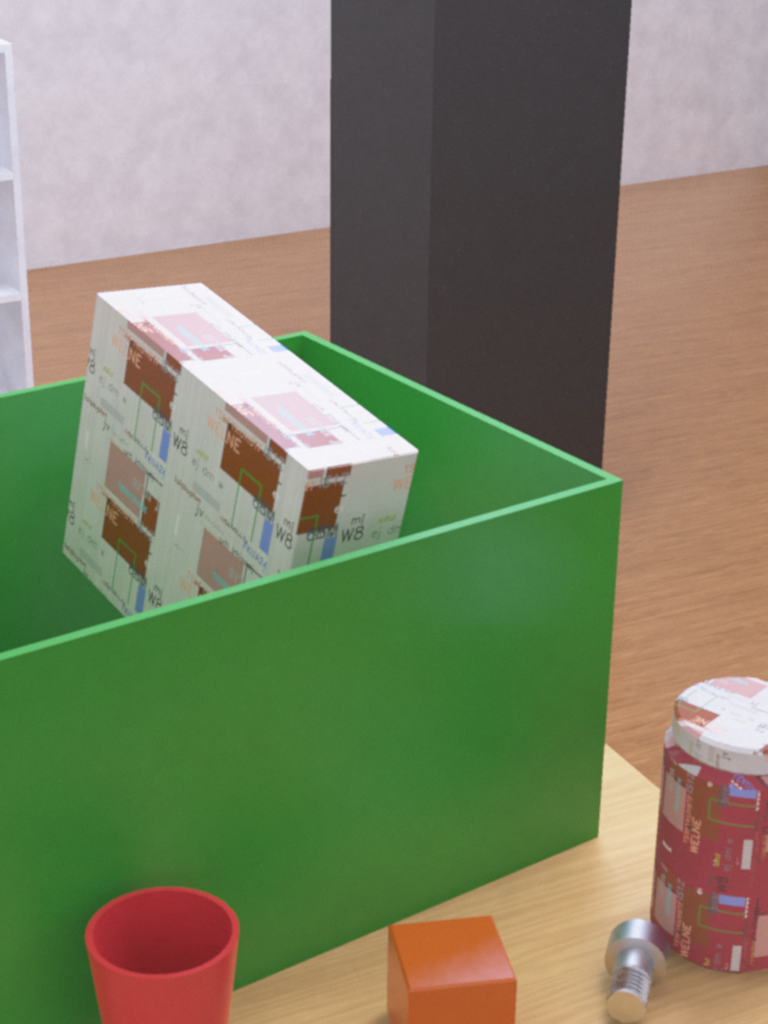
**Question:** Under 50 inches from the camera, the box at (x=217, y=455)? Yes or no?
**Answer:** Yes

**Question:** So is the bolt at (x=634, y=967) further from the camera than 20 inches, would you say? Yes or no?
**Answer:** Yes

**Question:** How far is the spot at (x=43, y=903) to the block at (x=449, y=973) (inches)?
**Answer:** 7 inches

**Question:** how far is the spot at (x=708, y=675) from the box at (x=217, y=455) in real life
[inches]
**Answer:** 76 inches

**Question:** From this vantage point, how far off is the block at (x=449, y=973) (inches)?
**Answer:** 34 inches

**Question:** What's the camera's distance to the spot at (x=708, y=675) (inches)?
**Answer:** 110 inches

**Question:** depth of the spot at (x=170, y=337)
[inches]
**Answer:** 39 inches

